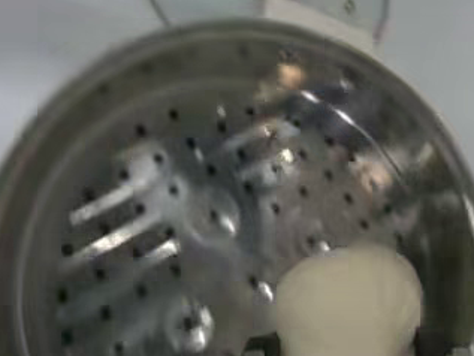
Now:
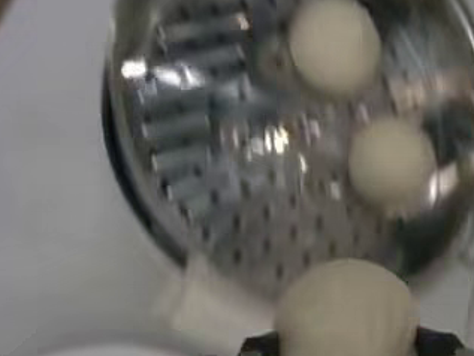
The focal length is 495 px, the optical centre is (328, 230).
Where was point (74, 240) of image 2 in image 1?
out of view
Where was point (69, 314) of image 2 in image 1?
out of view
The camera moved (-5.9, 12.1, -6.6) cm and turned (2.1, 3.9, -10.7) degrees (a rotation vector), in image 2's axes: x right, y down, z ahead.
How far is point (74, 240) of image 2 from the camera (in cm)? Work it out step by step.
Same point in image 1: out of view, so can't triangulate
Depth ≈ 45.1 cm
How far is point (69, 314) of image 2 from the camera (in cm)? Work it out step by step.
Same point in image 1: out of view, so can't triangulate
Depth ≈ 44.3 cm
